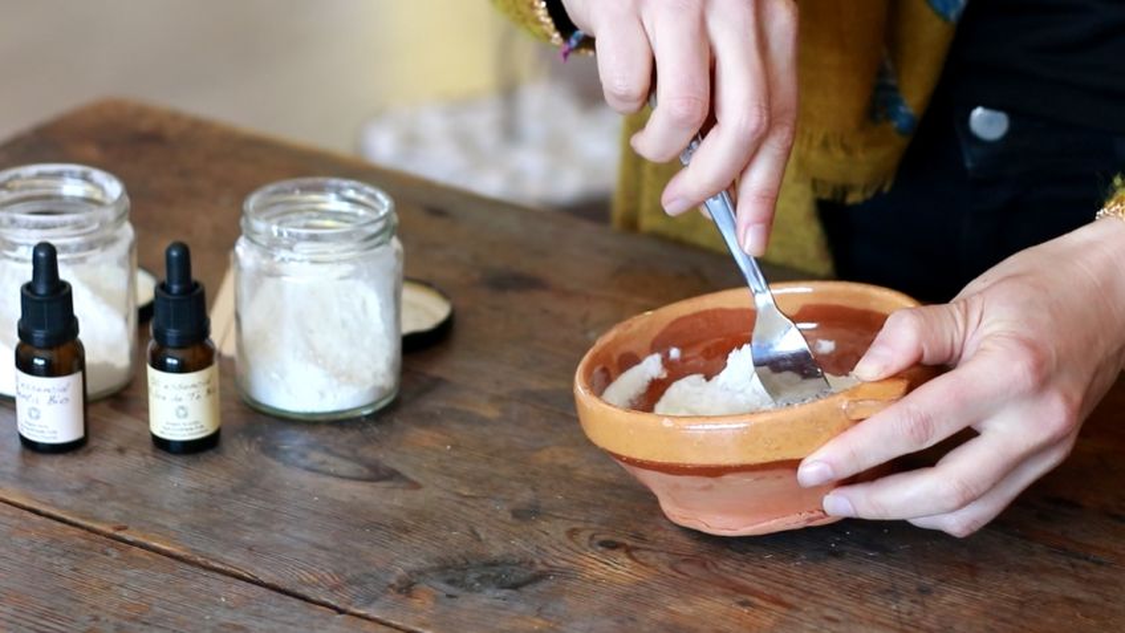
[request] How much distance separates the camera from the metal spoon at 770,321, in centimeters? Format: JSON
[reply] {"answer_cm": 93.5}
[request] How much distance separates the camera from the amber dropper bottle at 181,364, in centimeters? Format: JSON
[reply] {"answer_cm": 93.4}
[request] How much distance separates the camera from the glass jar at 317,300, in centimeters? Format: JSON
[reply] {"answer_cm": 96.8}
[request] How much distance separates the camera from the surface at 959,24, in centimeters? Format: JSON
[reply] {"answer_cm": 111.9}
[request] How much distance separates the camera from the terracotta bowl at 736,446, in centimeters? Format: JSON
[reply] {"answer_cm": 86.0}
[request] How much distance separates the camera from the jar lid at 425,315, in centimeters? Format: JSON
[reply] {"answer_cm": 107.5}
